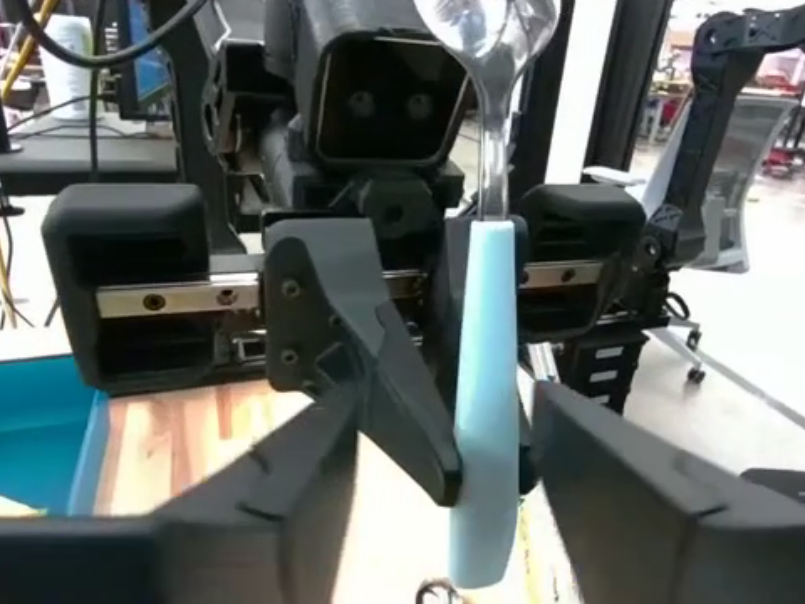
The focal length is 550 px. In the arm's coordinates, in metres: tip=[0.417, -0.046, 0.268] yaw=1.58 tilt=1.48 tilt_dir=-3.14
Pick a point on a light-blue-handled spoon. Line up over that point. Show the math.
Light-blue-handled spoon: at (483, 336)
Where the gripper would land: (446, 442)
Gap right in the image ≈ 0.006 m
Gap up in the image ≈ 0.005 m
Image right, in the arm's axes = (cos(yaw), sin(yaw)) = (cos(1.58), sin(1.58)) = (-0.009, 1.000)
Image up, in the arm's axes = (-sin(yaw), cos(yaw)) = (-1.000, -0.009)
Move = gap right * image right + gap up * image up = 0.006 * (-0.009, 1.000) + 0.005 * (-1.000, -0.009) = (-0.005, 0.006) m
Goal = tip + move = (0.417, -0.046) + (-0.005, 0.006) = (0.412, -0.040) m
Length of the move = sqrt((-0.005)^2 + 0.006^2) = 0.008 m
Lined up already (within 0.02 m)? 0.008 < 0.02, so yes
